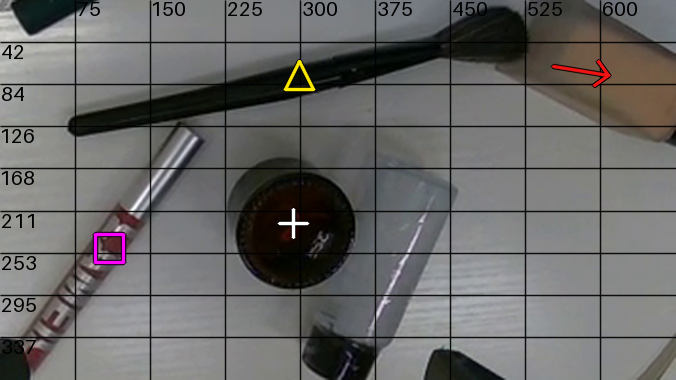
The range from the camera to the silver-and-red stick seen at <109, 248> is twenty-nine centimetres.
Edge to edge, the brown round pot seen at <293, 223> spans five centimetres.
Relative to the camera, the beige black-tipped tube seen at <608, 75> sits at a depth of twenty-eight centimetres.
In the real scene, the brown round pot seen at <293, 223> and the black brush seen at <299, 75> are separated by six centimetres, point to point.
